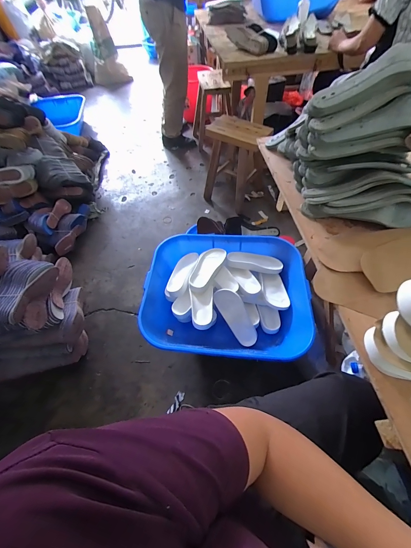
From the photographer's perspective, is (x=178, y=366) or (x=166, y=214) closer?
(x=178, y=366)

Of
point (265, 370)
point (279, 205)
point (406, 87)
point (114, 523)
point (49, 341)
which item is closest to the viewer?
point (114, 523)

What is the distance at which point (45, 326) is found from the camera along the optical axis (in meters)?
0.874

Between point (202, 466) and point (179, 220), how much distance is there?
1500 mm

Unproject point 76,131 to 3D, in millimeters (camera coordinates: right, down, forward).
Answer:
(-1196, -1316, 2252)

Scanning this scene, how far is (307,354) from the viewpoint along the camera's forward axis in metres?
1.004

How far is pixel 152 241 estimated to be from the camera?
5.015 feet

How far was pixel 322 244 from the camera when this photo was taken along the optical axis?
0.533 meters

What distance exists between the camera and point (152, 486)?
0.160 metres

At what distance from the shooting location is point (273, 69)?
1.247m

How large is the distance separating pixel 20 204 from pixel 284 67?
159.8 cm

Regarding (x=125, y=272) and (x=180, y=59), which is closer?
(x=125, y=272)

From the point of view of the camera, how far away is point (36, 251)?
4.160 feet

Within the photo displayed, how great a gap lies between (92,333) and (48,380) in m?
0.251

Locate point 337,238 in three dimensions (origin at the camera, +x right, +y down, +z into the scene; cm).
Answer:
(29.2, -8.0, 54.1)

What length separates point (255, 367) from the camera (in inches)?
42.24

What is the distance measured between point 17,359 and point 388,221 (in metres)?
1.307

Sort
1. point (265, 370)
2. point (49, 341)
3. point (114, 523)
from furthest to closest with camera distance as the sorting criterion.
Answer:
point (265, 370) → point (49, 341) → point (114, 523)

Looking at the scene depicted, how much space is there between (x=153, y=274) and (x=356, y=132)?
2.526ft

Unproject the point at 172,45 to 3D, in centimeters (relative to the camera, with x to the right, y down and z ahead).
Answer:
(-20.2, -138.5, 146.4)

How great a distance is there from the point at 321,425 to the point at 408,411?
145mm

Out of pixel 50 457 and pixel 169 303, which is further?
pixel 169 303

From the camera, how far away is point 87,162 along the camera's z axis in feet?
5.813
